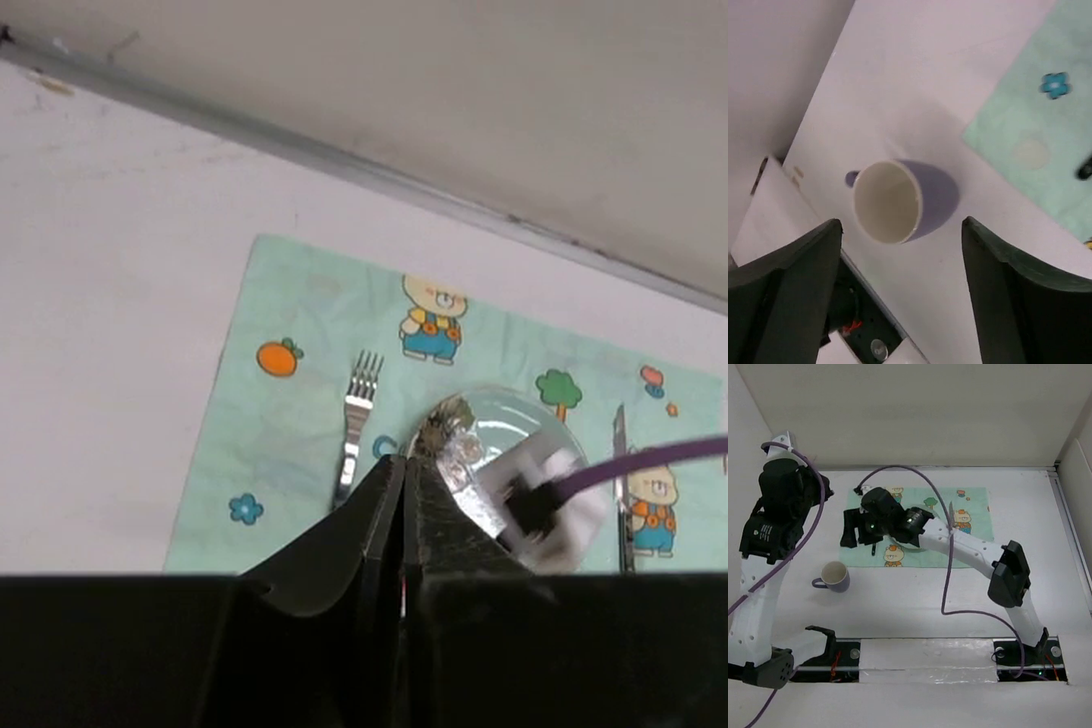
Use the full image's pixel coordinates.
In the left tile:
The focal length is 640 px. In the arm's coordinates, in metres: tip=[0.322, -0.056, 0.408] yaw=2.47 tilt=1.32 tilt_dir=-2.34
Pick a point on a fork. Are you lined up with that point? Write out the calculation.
Fork: at (359, 425)
Going straight down, the gripper lands at: (235, 608)
Error right in the picture ≈ 0.090 m
Error up in the picture ≈ 0.161 m
Picture right, in the arm's axes = (cos(yaw), sin(yaw)) = (cos(2.47), sin(2.47)) = (-0.783, 0.622)
Picture up, in the arm's axes = (-sin(yaw), cos(yaw)) = (-0.622, -0.783)
Move = error right * picture right + error up * picture up = 0.090 * (-0.783, 0.622) + 0.161 * (-0.622, -0.783) = (-0.171, -0.070) m
Goal = tip + move = (0.322, -0.056) + (-0.171, -0.070) = (0.151, -0.126) m
Distance to move = sqrt((-0.171)^2 + (-0.070)^2) = 0.185 m
Lined up (within 0.02 m)? 0.185 >= 0.02, so no
